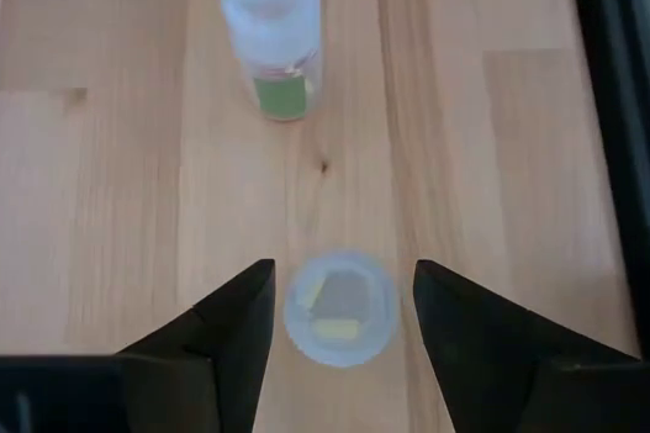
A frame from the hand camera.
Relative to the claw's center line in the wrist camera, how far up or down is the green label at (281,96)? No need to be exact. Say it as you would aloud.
Up two inches
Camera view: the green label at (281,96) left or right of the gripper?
Left
